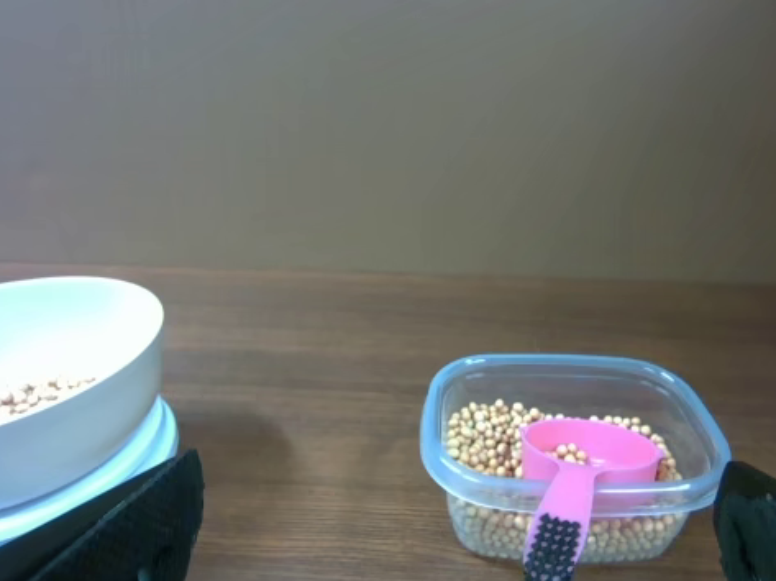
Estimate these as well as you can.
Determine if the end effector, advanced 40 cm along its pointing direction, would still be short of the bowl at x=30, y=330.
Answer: no
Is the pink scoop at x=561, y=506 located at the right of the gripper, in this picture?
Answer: yes
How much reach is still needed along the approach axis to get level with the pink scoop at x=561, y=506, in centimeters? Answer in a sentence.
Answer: Depth-wise, along the approach, the pink scoop at x=561, y=506 lies in front of the fingers by 9.3 cm.
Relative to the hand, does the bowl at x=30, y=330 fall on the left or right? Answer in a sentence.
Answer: Horizontally, the bowl at x=30, y=330 is offset from the gripper to the left.
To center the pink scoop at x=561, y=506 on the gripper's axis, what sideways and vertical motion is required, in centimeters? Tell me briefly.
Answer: Go 4.2 cm right and 10.2 cm down.
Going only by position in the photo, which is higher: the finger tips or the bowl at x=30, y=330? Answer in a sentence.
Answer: In the photo, the bowl at x=30, y=330 appears higher than the finger tips.
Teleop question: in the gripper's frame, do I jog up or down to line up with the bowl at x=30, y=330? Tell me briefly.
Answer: Go down.
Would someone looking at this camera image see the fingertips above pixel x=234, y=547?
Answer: Yes.
